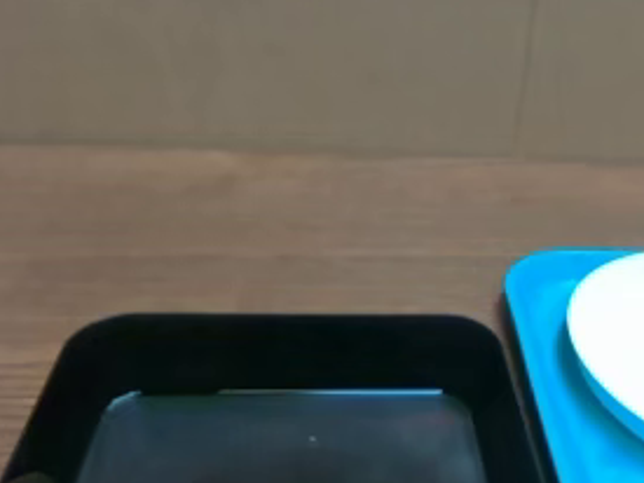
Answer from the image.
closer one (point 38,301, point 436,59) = Point 38,301.
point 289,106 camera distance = 0.611 m.
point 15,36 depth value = 0.593 m.
